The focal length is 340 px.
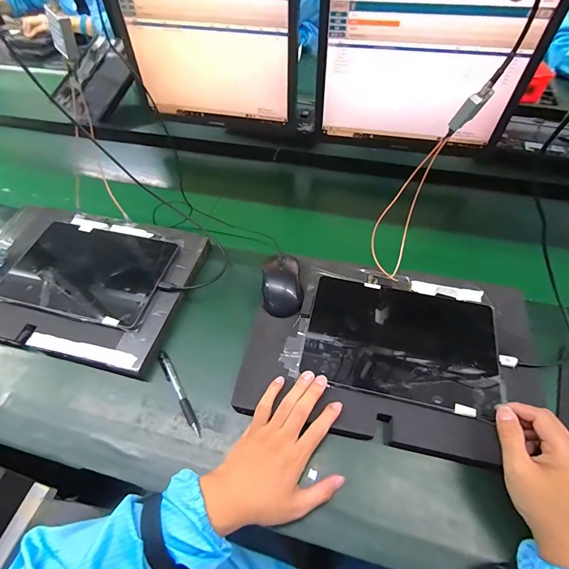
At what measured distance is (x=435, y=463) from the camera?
15.97 inches

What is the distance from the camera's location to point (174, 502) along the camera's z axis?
0.346 metres

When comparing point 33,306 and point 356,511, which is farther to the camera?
point 33,306

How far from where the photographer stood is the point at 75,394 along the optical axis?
18.59 inches

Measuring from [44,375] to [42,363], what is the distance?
0.019 metres

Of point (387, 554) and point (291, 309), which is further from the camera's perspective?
point (291, 309)

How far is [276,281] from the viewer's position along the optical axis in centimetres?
51.5

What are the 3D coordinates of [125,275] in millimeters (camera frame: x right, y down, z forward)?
(-250, -13, 529)

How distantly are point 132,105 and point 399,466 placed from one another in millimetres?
1036

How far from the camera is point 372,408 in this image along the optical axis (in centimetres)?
42.3

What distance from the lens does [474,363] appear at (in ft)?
2.086

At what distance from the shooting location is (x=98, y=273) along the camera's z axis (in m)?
0.537

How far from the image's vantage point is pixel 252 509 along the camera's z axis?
358mm

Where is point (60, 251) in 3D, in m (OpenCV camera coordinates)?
(-0.379, -0.055, 0.567)

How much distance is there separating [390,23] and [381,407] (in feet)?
1.951

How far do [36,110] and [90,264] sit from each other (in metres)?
1.160

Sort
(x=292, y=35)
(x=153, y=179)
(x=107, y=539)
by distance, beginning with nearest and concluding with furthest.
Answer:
(x=107, y=539) → (x=292, y=35) → (x=153, y=179)

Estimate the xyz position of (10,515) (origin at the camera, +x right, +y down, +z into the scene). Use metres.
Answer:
(-0.386, 0.326, 0.468)

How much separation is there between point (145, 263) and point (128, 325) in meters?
0.113

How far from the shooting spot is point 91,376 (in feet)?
1.601

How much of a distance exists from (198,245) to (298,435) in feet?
1.155

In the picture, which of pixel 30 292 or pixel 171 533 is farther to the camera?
pixel 30 292

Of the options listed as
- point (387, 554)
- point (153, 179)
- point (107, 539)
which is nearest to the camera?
point (107, 539)
